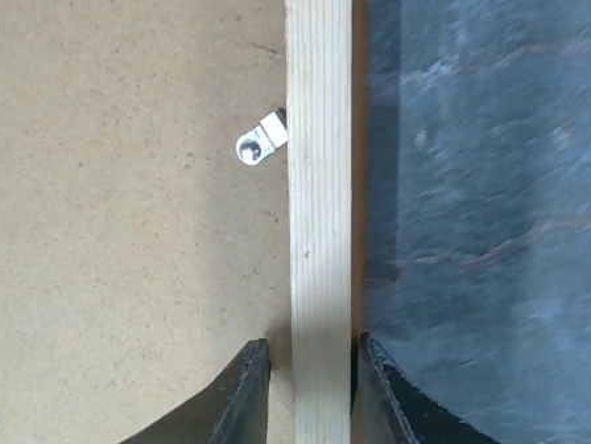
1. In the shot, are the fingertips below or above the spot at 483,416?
above
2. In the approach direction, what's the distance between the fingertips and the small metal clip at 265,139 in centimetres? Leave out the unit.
3.8
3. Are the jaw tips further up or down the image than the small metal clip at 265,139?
down
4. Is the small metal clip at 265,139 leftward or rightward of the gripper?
left
